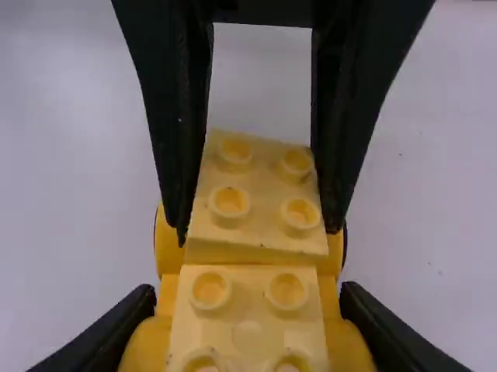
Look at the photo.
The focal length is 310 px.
How wide is the square yellow block located at x=256, y=212, so I know how far to open the claw, in millimetres? Digits only.
Answer: 31
What's the z-distance of the square yellow block located at x=256, y=212 from the camera, in millimetres? Digits only.
Answer: 72
